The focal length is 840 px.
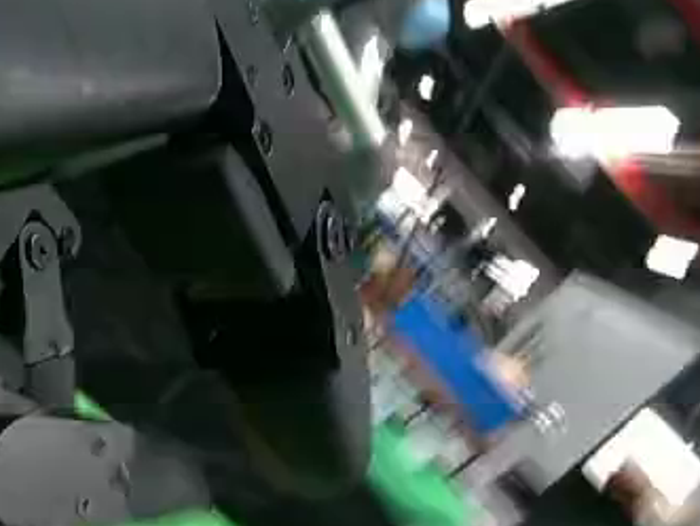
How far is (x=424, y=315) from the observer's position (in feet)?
4.023

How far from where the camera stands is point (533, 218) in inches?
244.84

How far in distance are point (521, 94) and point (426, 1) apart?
14.746ft

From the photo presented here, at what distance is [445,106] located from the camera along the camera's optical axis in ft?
20.362

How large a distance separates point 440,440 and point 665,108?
4891mm

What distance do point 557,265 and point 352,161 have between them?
4786mm

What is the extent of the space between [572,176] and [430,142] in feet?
3.364

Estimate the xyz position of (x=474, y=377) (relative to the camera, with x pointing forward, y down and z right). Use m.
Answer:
(1.187, 0.162, 0.171)

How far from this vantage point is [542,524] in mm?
1460

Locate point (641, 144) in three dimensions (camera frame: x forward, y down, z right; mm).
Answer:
(5814, -761, 1881)

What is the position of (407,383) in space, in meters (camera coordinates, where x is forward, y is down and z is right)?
(1.184, 0.171, 0.078)

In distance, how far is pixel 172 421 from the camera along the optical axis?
1.044 metres

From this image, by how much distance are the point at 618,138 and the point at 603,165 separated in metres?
0.255

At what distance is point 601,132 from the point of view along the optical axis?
20.015 feet

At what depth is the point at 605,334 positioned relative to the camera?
160.4 centimetres

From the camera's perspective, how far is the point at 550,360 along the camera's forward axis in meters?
1.647

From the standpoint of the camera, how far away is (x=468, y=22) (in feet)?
20.093
